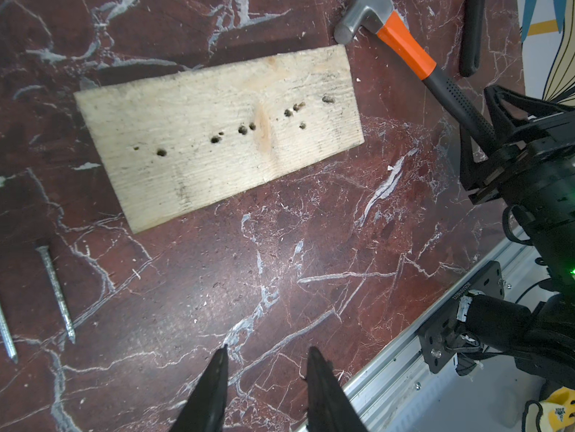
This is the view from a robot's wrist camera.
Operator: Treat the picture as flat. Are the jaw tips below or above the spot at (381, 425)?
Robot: Above.
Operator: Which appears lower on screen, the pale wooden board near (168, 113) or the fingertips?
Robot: The fingertips.
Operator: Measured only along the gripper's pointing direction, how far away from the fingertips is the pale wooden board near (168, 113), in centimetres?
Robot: 10.3 cm.
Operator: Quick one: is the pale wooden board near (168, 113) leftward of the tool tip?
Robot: Yes.
